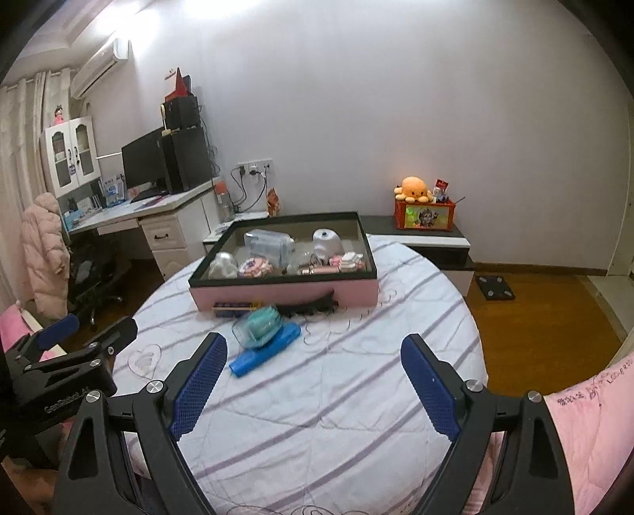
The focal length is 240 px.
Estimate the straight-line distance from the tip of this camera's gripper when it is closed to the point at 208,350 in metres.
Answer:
0.058

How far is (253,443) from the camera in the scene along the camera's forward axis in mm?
188

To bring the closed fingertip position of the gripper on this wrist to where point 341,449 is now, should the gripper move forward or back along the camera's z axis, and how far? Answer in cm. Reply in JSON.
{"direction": "forward", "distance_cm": 4.9}

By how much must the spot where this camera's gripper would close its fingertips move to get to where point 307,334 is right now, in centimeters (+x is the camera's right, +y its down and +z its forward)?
(-0.7, 4.6, 18.2)

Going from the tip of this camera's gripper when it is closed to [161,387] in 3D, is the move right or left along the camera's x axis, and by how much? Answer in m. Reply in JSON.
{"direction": "left", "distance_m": 0.054}

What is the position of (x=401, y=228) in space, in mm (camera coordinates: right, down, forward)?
(493, -240, 1275)

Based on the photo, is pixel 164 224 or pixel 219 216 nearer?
pixel 164 224

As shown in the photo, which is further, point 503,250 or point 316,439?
point 503,250

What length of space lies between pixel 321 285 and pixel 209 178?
4.591 feet

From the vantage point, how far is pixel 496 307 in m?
1.203

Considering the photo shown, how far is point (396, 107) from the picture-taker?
1.088 metres

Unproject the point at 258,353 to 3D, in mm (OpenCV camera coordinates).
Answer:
(-65, 97, 277)

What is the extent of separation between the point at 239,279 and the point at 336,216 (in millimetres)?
272

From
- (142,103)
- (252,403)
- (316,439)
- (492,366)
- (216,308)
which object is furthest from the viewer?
(142,103)

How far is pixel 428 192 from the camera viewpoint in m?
1.184

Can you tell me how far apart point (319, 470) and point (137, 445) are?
0.670ft

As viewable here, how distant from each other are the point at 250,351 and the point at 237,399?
64 millimetres

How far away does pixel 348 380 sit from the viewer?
0.803 feet

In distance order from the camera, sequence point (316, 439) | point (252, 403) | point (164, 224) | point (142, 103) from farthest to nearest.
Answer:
point (142, 103) > point (164, 224) > point (252, 403) > point (316, 439)

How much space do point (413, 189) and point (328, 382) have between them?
3.850ft

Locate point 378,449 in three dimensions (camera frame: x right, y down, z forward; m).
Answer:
(0.060, 0.161, 0.173)

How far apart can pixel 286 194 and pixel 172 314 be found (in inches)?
49.86

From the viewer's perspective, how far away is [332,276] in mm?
322

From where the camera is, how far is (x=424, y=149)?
1193 millimetres

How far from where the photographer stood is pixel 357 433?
19.0 cm

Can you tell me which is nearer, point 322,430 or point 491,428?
point 491,428

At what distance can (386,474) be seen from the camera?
0.150 meters
